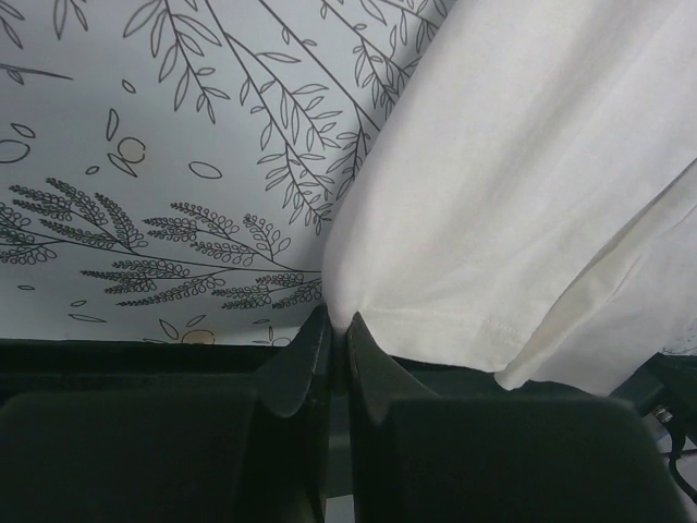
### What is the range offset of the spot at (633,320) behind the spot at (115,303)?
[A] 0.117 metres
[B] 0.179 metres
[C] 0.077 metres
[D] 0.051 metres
A

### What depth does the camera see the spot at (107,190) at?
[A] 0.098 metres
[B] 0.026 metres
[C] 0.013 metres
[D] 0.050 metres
A

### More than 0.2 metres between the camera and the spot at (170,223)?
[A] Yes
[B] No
B

